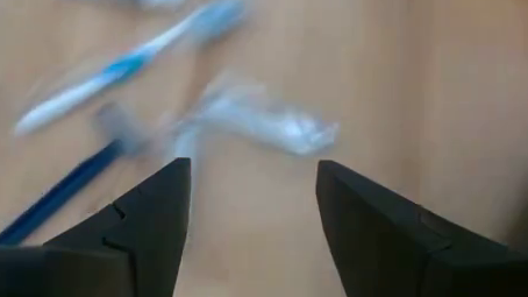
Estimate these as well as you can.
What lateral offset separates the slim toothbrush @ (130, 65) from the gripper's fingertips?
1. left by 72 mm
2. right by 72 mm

1

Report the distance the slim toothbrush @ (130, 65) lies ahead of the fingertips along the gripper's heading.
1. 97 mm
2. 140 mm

2

